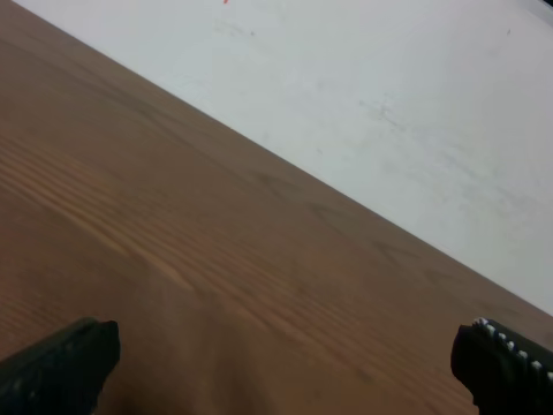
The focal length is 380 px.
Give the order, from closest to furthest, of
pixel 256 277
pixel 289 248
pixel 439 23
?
pixel 256 277, pixel 289 248, pixel 439 23

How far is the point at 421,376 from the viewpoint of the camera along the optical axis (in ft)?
1.213

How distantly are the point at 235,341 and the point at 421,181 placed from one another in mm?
420

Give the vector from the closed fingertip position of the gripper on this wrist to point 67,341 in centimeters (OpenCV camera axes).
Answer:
(-4.8, -0.5, -1.3)

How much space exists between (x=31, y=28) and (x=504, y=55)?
0.664 metres

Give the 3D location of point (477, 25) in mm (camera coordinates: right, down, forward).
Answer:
(269, -242, 487)

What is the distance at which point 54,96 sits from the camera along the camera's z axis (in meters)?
0.439

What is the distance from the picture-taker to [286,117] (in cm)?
58.2

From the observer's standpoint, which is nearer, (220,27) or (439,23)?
(439,23)

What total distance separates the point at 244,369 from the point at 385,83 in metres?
0.434

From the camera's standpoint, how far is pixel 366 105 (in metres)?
0.553

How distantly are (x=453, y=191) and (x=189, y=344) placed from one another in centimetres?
48.3

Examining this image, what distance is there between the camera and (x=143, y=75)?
590mm

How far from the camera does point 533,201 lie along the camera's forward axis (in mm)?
572

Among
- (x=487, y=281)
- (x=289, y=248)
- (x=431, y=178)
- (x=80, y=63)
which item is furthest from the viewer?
(x=487, y=281)

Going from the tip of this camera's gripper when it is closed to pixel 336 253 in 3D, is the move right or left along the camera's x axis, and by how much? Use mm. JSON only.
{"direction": "right", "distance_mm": 75}

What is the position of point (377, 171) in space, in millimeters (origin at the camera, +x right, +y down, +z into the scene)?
(162, -58, 596)

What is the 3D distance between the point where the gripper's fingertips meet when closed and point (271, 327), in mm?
242

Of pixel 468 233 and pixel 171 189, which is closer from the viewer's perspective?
pixel 171 189

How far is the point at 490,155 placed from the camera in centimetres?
55.2

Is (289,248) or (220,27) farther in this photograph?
(220,27)

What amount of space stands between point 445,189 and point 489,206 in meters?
0.078

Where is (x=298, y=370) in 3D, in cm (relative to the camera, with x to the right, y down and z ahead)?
(1.9, 13.4, 30.5)

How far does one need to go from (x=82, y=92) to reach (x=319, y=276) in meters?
0.371

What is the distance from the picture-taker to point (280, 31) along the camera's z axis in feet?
1.743

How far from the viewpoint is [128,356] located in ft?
0.816

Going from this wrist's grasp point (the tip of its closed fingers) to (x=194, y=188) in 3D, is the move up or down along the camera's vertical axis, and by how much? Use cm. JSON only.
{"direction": "up", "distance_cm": 5.6}
